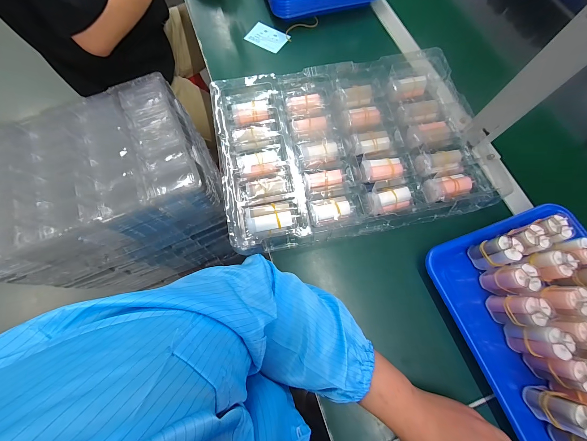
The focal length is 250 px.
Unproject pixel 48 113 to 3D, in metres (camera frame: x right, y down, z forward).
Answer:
(-0.486, -0.212, 0.490)

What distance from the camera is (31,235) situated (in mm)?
418

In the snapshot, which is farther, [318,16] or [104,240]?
[318,16]

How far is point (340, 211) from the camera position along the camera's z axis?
1.217 feet

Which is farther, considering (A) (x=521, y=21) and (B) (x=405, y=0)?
(B) (x=405, y=0)

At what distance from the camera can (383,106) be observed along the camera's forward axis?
435 millimetres

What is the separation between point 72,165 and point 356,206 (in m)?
0.540

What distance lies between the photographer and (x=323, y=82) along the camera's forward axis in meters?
0.425

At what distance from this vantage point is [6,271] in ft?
1.387

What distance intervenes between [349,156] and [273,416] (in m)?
0.347

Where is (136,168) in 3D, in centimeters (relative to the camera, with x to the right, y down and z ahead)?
(-29.8, -10.0, 46.8)

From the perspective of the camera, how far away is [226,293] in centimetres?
22.5

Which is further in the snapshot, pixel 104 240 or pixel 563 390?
pixel 104 240

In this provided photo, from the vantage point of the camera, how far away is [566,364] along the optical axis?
279mm

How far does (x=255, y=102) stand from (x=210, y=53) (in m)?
0.202

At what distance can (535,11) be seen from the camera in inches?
24.65

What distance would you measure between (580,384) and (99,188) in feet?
2.454

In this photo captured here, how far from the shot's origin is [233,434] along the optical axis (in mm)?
159

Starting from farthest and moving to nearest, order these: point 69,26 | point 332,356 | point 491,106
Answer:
point 69,26, point 491,106, point 332,356

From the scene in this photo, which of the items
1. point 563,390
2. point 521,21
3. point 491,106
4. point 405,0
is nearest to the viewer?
point 563,390

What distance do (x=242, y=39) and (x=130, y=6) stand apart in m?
0.205

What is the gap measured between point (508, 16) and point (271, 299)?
3.286 ft

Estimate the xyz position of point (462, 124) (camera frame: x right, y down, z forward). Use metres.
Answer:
(0.304, -0.173, 0.445)
